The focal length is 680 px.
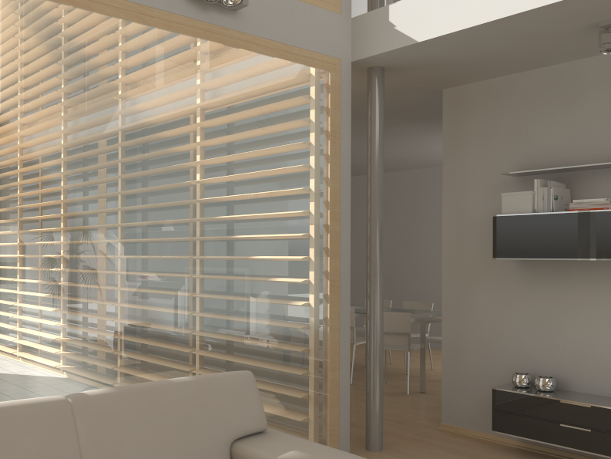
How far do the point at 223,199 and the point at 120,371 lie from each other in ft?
3.72

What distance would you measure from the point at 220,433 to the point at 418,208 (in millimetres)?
7971

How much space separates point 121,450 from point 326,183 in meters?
2.46

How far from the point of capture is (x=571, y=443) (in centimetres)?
431

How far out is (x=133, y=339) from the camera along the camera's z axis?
11.7 ft

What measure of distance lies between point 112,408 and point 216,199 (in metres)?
1.62

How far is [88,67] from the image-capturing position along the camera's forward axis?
345 centimetres

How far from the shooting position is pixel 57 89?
3.34 metres

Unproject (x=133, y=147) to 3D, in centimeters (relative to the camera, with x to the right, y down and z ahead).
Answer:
(-91, -43, 361)

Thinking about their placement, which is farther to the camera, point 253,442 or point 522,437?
point 522,437

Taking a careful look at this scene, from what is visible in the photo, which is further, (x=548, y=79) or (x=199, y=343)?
(x=548, y=79)

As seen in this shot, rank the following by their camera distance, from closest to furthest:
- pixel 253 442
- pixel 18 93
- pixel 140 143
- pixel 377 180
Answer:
pixel 253 442 < pixel 18 93 < pixel 140 143 < pixel 377 180

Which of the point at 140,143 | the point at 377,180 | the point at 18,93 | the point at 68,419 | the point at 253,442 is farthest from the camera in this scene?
the point at 377,180

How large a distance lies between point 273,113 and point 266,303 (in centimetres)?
117

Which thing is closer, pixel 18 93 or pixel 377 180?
pixel 18 93

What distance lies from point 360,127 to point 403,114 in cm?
74

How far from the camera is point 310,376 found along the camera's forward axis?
4409 millimetres

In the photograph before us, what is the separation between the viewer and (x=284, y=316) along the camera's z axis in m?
4.28

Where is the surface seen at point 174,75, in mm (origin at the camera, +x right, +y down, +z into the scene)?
(-723, -844, 3790)

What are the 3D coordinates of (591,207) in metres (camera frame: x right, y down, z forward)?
(1.79, -0.13, 4.32)

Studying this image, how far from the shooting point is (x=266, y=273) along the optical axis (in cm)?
419

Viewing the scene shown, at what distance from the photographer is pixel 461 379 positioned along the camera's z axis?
17.3 ft

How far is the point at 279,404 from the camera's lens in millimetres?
4229
